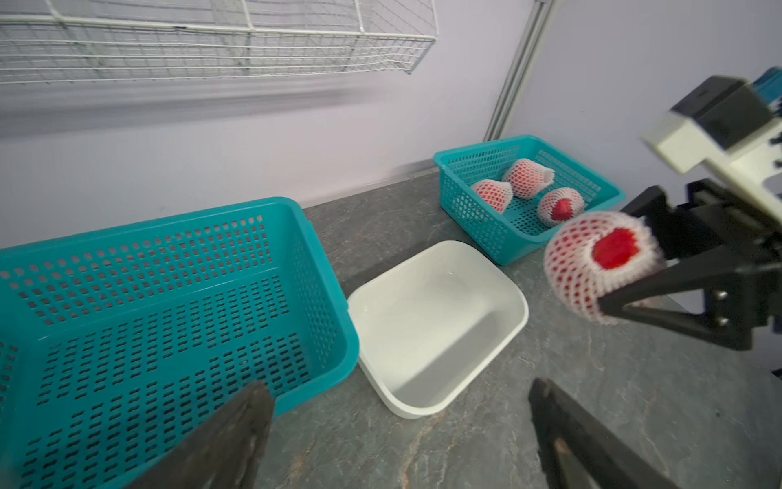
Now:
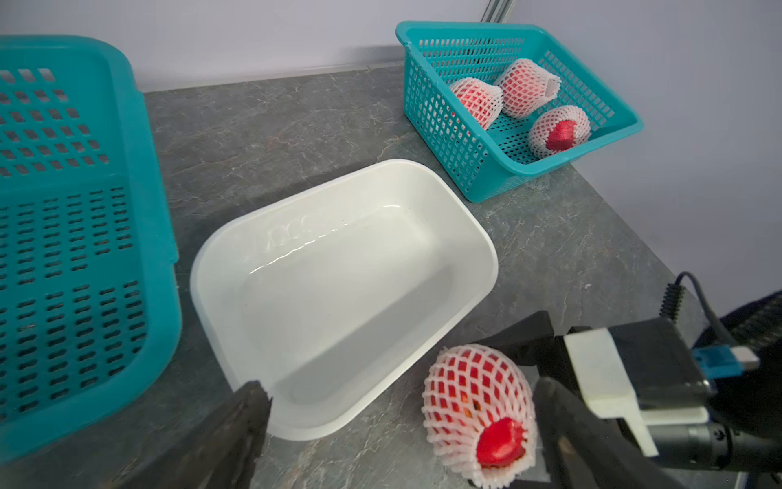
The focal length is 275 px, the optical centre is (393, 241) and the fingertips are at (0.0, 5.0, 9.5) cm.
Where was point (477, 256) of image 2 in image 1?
[511, 304]
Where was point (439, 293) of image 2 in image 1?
[488, 331]
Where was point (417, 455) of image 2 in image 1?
[490, 450]
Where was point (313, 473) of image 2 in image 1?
[420, 458]
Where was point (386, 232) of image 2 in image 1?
[445, 291]
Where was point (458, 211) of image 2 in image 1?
[493, 272]
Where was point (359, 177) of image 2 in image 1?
[423, 256]
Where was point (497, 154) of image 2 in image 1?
[514, 231]
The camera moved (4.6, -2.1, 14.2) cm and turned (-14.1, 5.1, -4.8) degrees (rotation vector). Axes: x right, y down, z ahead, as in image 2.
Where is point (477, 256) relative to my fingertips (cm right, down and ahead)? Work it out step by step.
Same point in image 1: (511, 304)
Lens distortion: small, but non-square pixels can throw off triangulation
Depth by eye ≈ 28.8 cm
Right of the camera = (x - centre x) · depth / focal length = (477 - 393) · 28.8 / 275 = 8.8 cm
Down from the camera = (y - centre y) · depth / focal length = (256 - 241) · 28.8 / 275 = 1.6 cm
From the fingertips = (right, down, depth) - fingertips = (8.8, 1.6, 28.8) - (0.0, 5.0, 9.5) = (8.8, -3.4, 19.3) cm
Between the fingers? no
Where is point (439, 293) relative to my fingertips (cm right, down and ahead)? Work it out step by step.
Same point in image 1: (488, 331)
Lens distortion: small, but non-square pixels can throw off triangulation
Depth by eye ≈ 30.9 cm
Right of the camera ≈ 5.1 cm
Down from the camera ≈ 5.5 cm
From the fingertips = (right, down, depth) - fingertips = (5.1, 5.5, 30.9) - (0.0, 5.0, 9.5) = (5.1, 0.5, 21.4) cm
Between the fingers? no
